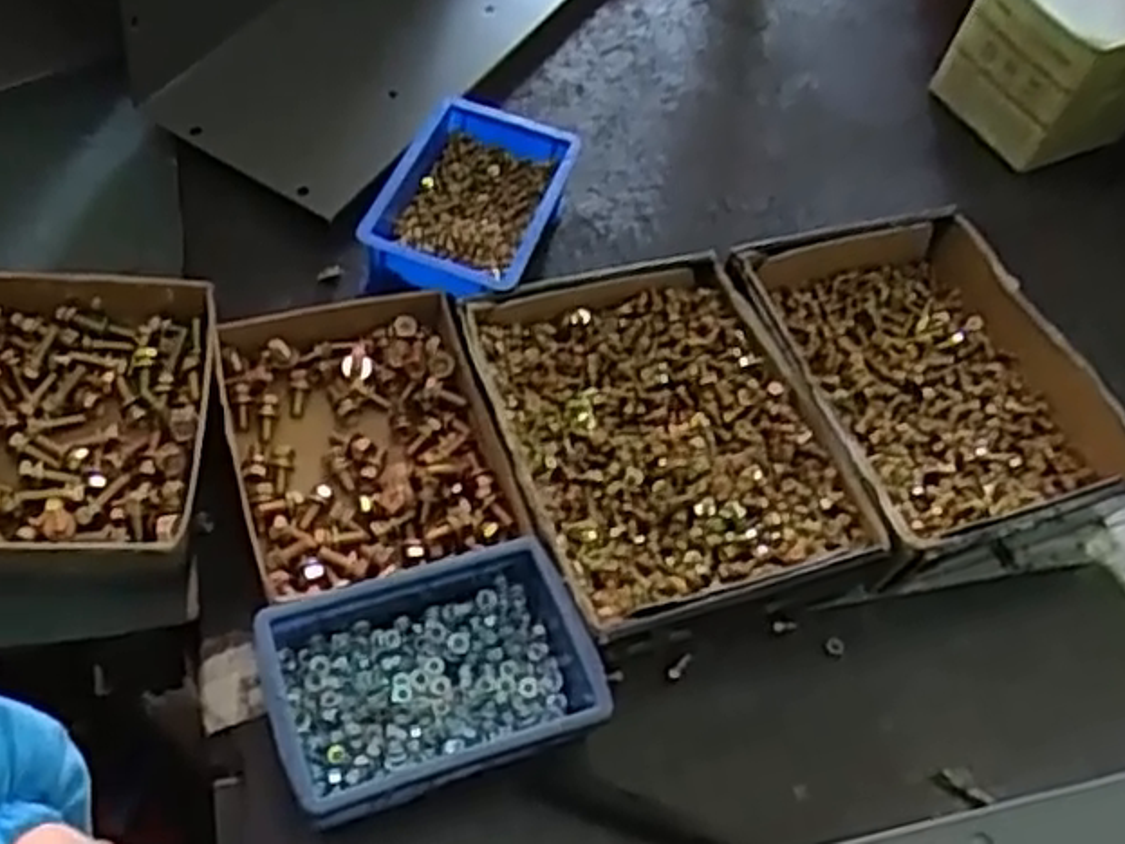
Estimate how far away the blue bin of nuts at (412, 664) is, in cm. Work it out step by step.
Endpoints: (272, 735), (587, 628)
Physical size ≈ 15.2 cm
Size in pixels = sqrt((587 - 272)^2 + (735 - 628)^2) = 333 px
Focal length ≈ 1120 px
Distance from the camera = focal length * physical size / size in pixels = 1120 * 15.2 / 333 = 51.1 cm
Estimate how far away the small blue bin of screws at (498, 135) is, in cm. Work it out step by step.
Endpoints: (507, 112), (418, 289)
Physical size ≈ 12.3 cm
Size in pixels = sqrt((507 - 418)^2 + (289 - 112)^2) = 198 px
Distance from the camera = focal length * physical size / size in pixels = 1120 * 12.3 / 198 = 69.6 cm
